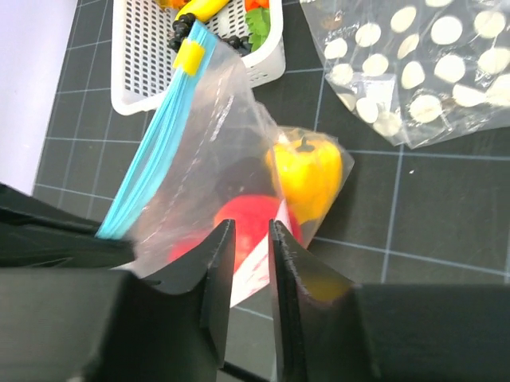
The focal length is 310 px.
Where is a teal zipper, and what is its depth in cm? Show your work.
Position in the image: (151, 163)
Edge pixels: (115, 238), (210, 33)
Apparent size = sqrt((210 - 115)^2 + (238 - 33)^2) = 226 px
Actual size: about 12.3 cm
Depth = focal length * actual size / apparent size = 310 * 12.3 / 226 = 16.9 cm
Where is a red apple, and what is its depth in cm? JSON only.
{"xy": [252, 211], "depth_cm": 22.1}
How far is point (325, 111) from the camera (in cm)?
39.4
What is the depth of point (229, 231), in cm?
13.3
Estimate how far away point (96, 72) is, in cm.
65.4
